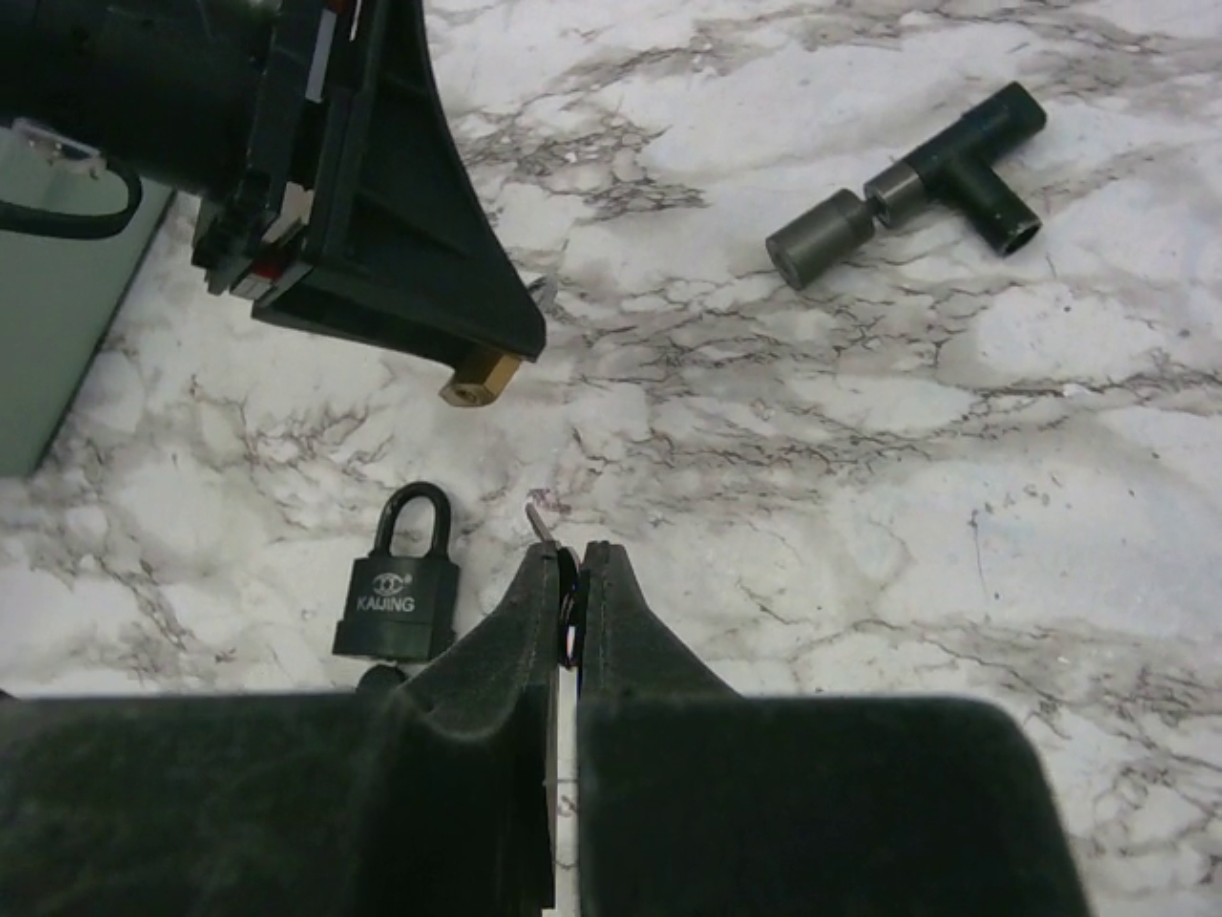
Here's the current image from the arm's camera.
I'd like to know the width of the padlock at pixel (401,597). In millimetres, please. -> 52 millimetres
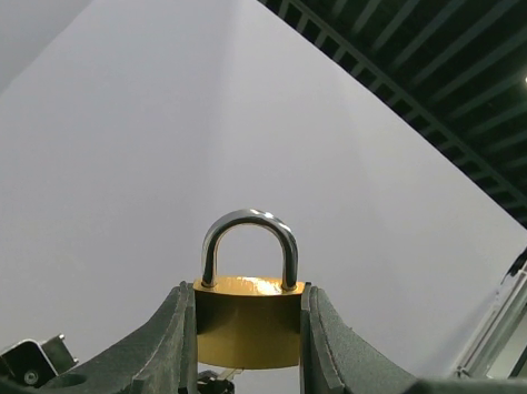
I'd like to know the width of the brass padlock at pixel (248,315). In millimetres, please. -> 35 millimetres
